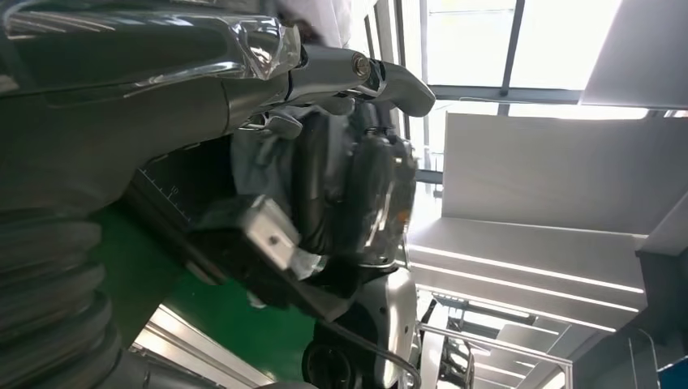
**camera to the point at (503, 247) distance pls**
Approx. 14.8 ft

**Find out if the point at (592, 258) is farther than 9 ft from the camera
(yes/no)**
Yes

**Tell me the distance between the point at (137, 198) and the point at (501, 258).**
Approx. 15.8 ft

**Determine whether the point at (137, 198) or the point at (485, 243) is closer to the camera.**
The point at (137, 198)

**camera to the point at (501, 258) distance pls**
Approx. 14.8 ft

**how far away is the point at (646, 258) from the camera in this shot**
Approx. 13.3 ft

